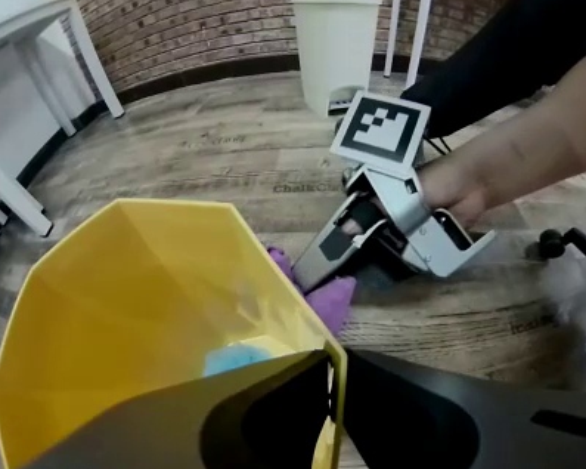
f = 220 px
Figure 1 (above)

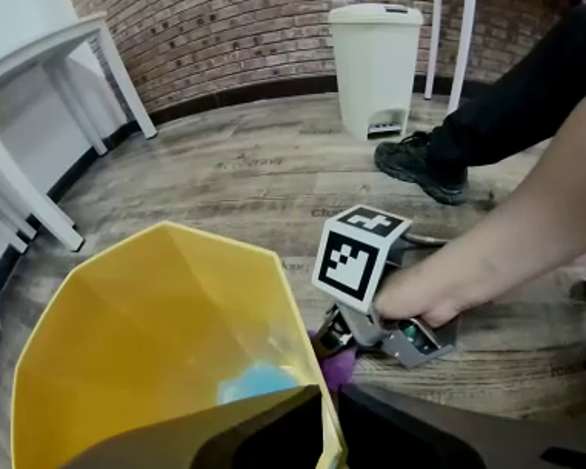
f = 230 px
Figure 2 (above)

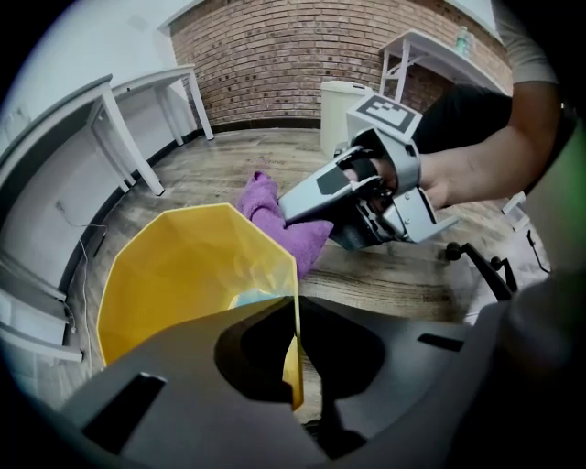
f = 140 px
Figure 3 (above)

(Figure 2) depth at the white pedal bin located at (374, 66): 0.585 m
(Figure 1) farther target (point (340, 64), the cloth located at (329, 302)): point (340, 64)
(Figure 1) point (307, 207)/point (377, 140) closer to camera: point (377, 140)
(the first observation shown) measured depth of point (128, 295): 0.158 m
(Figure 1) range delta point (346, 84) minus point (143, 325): 0.482 m
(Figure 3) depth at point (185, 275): 0.153 m
